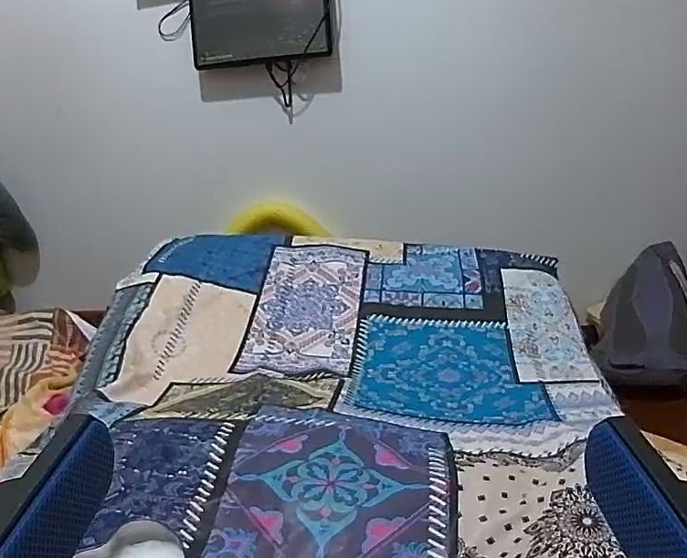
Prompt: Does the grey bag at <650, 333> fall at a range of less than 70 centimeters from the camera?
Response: No.

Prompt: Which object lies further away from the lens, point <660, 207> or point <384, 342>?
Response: Point <660, 207>.

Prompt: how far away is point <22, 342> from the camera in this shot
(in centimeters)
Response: 111 centimeters.

